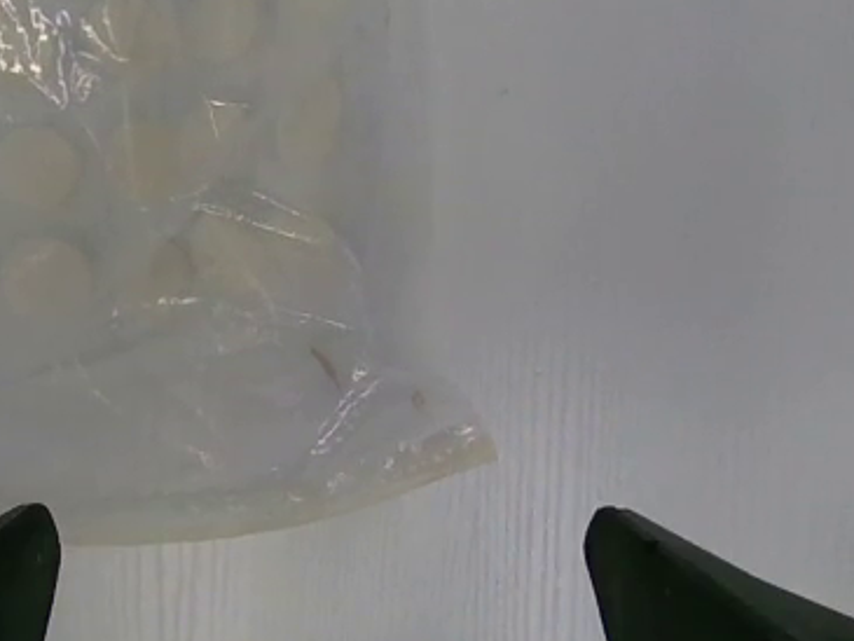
Input: How far ahead of the fingertips, in the direction they point, is the zip-top bag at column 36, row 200?
Output: 18.9 cm
Input: Is the tool tip left of the zip-top bag?
Output: no
